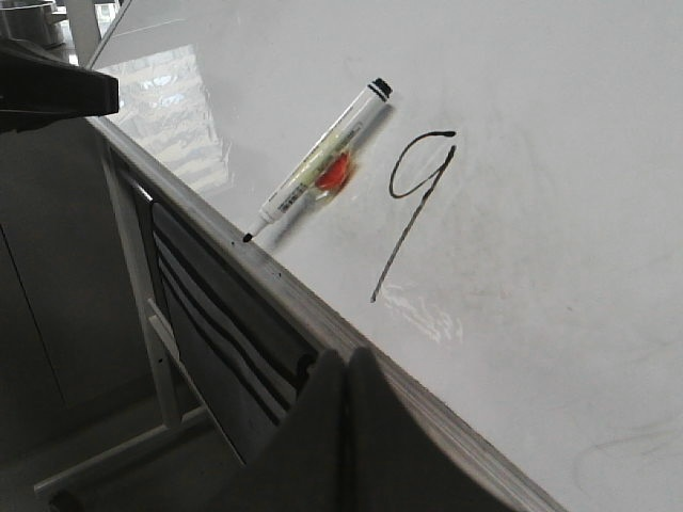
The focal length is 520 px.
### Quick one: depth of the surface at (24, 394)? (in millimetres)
About 1177 mm from the camera.

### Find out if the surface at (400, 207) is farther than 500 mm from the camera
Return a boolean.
false

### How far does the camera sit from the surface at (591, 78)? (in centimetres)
Looks like 26.6 cm.

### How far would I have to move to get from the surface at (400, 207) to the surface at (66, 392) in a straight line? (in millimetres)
roughly 1197 mm

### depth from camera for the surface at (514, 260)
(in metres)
Approximately 0.255 m.

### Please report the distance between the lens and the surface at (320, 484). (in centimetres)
Estimated at 6.9 cm.

